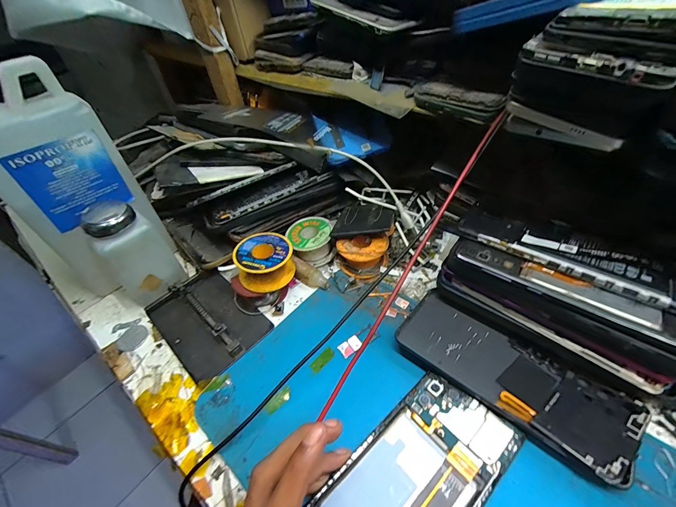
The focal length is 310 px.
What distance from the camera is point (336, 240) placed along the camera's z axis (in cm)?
32.7

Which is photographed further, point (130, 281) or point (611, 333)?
point (130, 281)

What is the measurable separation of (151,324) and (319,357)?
7.10 inches

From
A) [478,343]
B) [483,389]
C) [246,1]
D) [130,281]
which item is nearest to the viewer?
[483,389]

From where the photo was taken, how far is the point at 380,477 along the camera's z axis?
7.77 inches

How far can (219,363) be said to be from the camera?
0.271 meters

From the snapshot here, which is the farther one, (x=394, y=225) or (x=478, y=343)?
(x=394, y=225)

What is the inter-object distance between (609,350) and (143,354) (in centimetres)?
37.1

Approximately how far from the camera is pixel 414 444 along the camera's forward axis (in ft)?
0.685

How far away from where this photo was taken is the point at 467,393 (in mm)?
230

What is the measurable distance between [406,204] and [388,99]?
0.118 m

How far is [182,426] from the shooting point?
24.0cm

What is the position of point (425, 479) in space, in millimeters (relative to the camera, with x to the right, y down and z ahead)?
(55, 142, 194)

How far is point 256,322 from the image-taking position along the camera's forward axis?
29.7 centimetres

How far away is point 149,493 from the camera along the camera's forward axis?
40.36 inches

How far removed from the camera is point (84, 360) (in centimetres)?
137.0

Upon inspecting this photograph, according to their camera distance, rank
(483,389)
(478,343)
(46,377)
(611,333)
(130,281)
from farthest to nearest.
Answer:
(46,377) > (130,281) > (478,343) > (483,389) > (611,333)

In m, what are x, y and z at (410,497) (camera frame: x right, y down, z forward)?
(0.045, 0.149, 0.189)

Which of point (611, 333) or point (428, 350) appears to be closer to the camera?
point (611, 333)

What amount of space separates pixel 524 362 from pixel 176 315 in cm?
31.9

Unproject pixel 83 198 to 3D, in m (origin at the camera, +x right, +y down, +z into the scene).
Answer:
(-0.237, -0.051, 0.287)

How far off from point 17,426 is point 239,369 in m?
1.513

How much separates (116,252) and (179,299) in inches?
2.99
